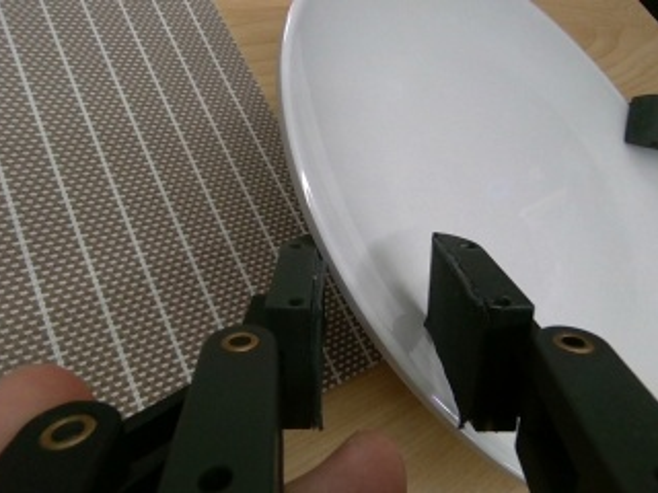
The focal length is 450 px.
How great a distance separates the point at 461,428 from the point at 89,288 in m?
0.097

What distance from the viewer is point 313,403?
0.078m

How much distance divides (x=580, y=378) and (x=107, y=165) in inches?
5.22

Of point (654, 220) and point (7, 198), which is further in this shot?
point (654, 220)

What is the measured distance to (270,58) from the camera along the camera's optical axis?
18.6 centimetres

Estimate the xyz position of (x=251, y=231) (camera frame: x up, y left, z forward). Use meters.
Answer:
(0.005, 0.025, 0.144)

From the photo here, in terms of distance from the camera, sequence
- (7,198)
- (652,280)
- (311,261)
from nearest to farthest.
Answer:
(311,261)
(7,198)
(652,280)

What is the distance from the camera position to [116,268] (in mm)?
122

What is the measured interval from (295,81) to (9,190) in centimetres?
8.2

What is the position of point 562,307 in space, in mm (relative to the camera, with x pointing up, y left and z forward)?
(-22, -83, 157)

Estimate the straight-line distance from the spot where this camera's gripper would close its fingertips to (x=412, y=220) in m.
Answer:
0.031

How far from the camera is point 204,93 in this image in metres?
0.163

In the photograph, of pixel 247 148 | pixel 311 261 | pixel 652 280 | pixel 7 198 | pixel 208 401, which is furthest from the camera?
pixel 652 280

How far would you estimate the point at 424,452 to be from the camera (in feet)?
0.439

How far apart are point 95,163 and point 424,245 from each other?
0.331 ft

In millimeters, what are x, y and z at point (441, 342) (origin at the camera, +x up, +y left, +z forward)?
(-20, -24, 95)

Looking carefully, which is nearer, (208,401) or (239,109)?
(208,401)

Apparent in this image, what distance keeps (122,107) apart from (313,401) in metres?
0.118

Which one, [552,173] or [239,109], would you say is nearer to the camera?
[239,109]

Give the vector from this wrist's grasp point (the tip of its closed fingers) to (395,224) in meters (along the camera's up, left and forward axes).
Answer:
(0.014, -0.007, 0.016)

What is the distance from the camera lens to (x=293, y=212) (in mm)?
154

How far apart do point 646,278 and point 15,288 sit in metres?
0.223

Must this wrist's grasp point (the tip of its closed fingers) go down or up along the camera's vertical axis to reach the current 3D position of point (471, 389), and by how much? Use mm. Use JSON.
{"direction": "down", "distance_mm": 18}

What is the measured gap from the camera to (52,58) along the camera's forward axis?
0.144 m

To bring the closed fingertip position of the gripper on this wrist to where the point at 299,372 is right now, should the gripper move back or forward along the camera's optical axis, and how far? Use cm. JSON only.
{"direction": "back", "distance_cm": 3.7}

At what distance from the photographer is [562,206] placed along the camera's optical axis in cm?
18.4

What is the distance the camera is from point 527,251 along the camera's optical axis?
16.4 centimetres
